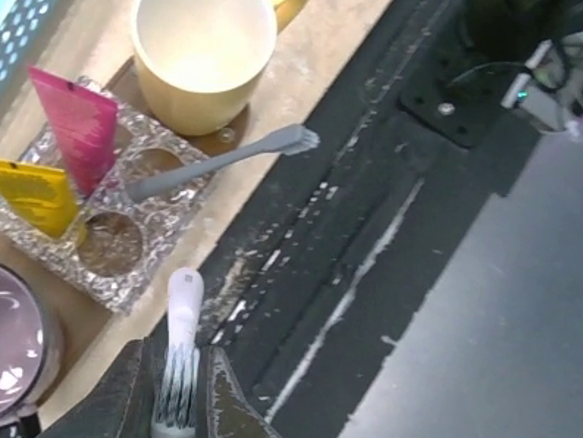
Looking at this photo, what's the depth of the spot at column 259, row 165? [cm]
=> Somewhere near 48.5 cm.
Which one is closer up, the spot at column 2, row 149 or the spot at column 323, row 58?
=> The spot at column 2, row 149 is in front.
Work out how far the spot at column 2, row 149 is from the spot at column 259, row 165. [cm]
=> 19.0 cm or so.
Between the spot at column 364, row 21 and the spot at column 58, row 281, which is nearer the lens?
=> The spot at column 58, row 281 sits closer.
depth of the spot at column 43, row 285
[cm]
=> Close to 40.5 cm.
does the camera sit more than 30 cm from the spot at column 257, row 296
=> yes
